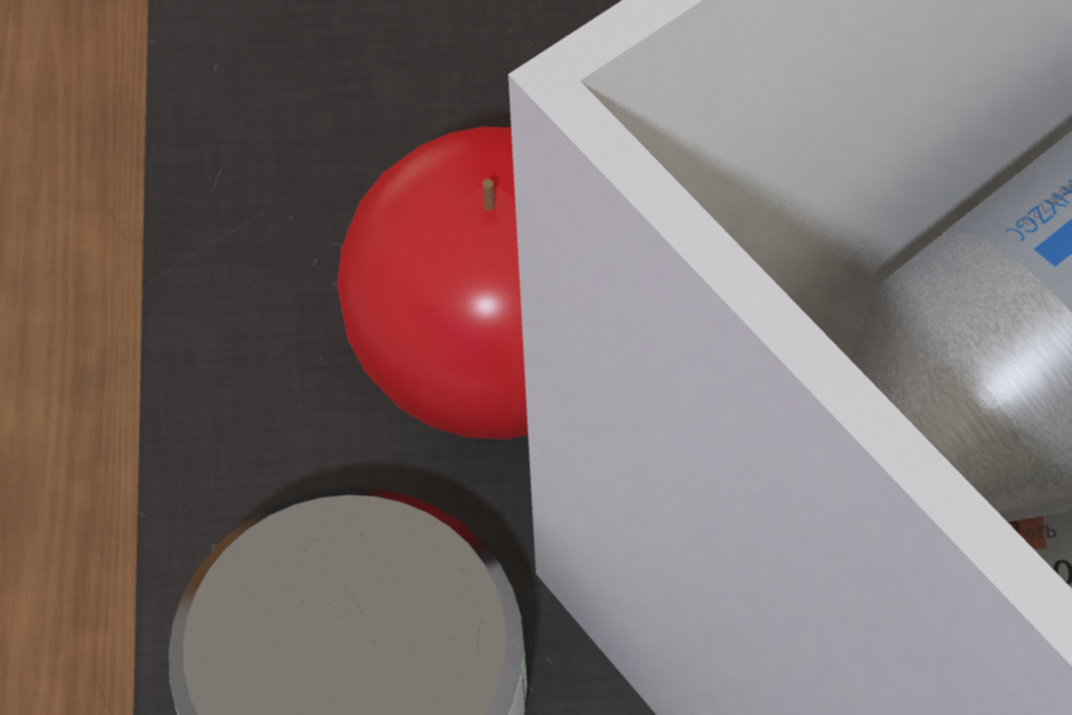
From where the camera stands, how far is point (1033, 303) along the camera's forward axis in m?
0.549

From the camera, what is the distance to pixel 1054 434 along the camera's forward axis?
0.547 meters

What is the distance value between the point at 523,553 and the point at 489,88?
0.478 feet

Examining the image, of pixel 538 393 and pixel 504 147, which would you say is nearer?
pixel 538 393

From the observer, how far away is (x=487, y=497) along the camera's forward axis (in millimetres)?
652

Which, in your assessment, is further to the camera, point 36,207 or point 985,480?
point 36,207

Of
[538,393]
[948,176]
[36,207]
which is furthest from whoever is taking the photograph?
[36,207]

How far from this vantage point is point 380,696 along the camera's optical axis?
1.930 feet

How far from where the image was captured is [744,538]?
48.7 centimetres

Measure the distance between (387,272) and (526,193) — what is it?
138mm

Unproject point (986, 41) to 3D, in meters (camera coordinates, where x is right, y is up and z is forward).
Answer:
(0.100, 0.070, 0.555)

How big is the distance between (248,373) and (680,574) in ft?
0.582

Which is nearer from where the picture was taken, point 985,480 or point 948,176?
point 985,480

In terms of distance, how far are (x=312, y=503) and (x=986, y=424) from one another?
6.61 inches

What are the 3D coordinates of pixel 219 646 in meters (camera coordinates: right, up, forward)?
(-0.075, -0.069, 0.595)

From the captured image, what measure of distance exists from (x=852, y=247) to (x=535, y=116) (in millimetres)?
163

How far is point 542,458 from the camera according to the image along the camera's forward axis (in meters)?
0.574

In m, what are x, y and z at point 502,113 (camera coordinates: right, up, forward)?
(-0.010, 0.069, 0.710)

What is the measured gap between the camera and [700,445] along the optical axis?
1.567ft

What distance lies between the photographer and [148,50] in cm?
72.5

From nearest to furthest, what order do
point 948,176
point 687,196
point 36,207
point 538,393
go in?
point 687,196, point 538,393, point 948,176, point 36,207

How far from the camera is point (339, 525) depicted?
610mm

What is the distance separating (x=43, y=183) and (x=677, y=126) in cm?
130.4
